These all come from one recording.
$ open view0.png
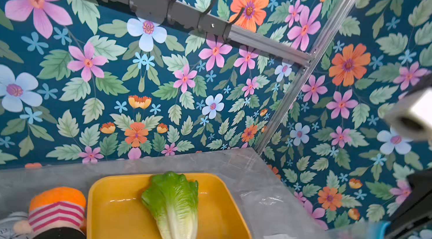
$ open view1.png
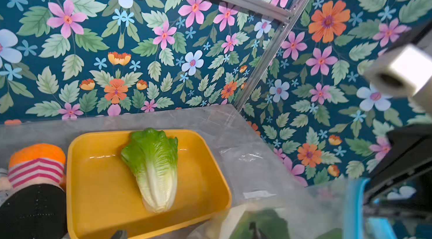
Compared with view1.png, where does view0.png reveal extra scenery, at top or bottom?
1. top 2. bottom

1. top

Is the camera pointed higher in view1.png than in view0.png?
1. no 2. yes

1. no

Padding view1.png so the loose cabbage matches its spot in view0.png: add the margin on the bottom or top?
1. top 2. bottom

1. top

